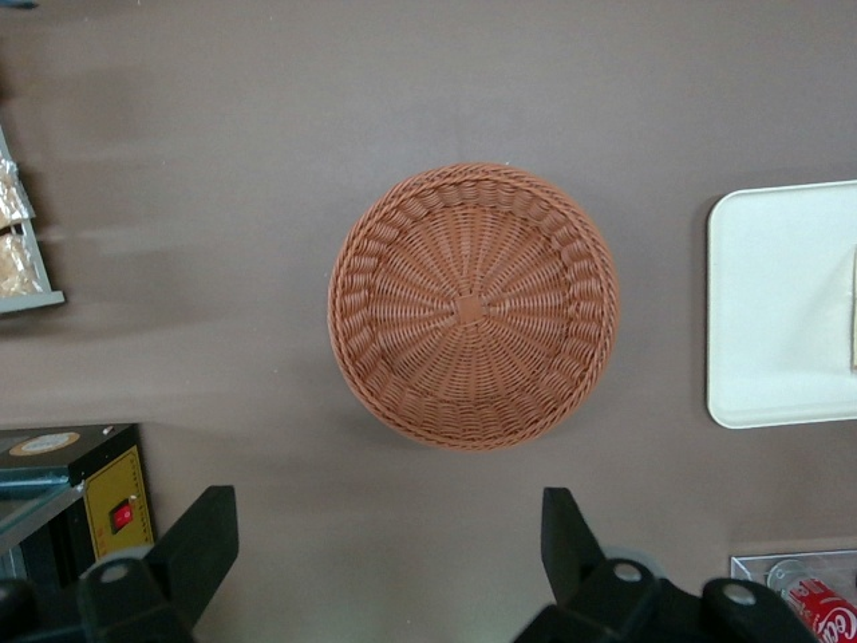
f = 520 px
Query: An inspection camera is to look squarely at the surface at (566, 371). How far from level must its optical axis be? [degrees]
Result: 43
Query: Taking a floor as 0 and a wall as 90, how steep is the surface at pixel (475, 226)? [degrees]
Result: 1
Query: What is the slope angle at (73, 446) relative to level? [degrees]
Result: 89
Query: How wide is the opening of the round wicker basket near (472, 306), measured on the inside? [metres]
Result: 0.27
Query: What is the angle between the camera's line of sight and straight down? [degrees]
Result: 9
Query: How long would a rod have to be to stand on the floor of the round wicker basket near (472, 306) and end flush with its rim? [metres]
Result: 0.05
